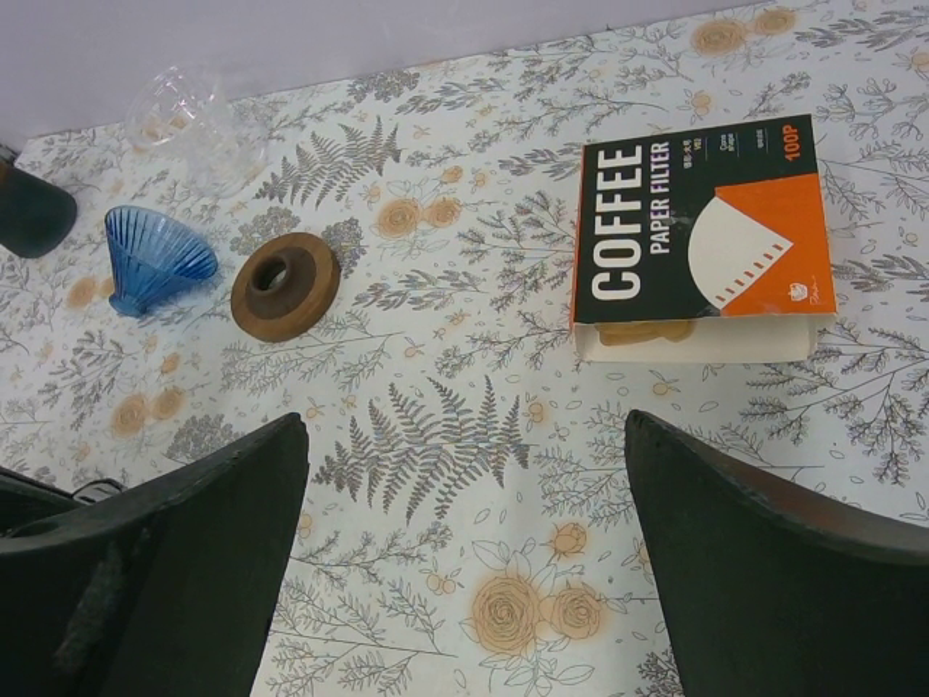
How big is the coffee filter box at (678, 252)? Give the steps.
Actual span ≈ 13.1 cm
Endpoints: (575, 266), (825, 234)
Span in the image = √((825 − 575)² + (266 − 234)²) = 252 px
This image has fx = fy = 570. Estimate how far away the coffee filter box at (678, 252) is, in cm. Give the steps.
Depth = focal length × actual span ÷ span in the image = 570 × 13.1 ÷ 252 = 29.6 cm
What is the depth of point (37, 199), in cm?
60.4
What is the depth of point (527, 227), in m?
0.431
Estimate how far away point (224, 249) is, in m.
0.535
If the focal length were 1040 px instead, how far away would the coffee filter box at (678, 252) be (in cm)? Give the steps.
Depth = focal length × actual span ÷ span in the image = 1040 × 13.1 ÷ 252 = 54.1 cm
